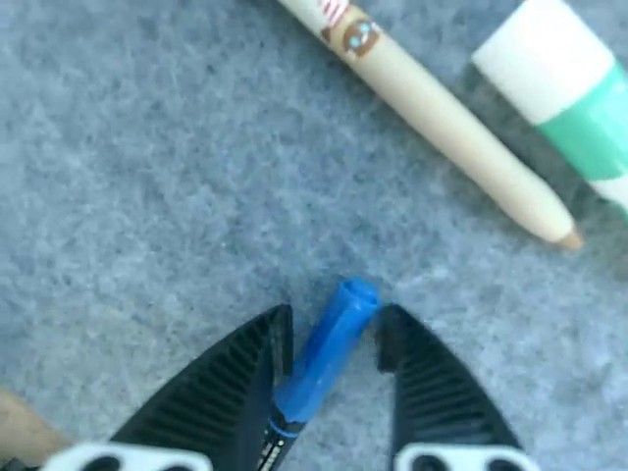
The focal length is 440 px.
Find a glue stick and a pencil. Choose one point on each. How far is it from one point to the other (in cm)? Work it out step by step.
Glue stick: pixel (579, 118), depth ≈ 9.1 cm
Pencil: pixel (442, 112), depth ≈ 10.0 cm
Difference in the image plane ≈ 2.6 cm
Depth difference = 10.0 - 9.1 = 0.9 cm
Total distance = √(difference in the image plane² + depth difference²) = √(2.6² + 0.9²) = 2.8 cm
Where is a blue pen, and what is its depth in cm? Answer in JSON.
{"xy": [324, 358], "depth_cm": 11.4}
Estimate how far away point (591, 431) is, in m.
0.121
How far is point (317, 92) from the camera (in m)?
0.109
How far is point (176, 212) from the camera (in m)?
0.118
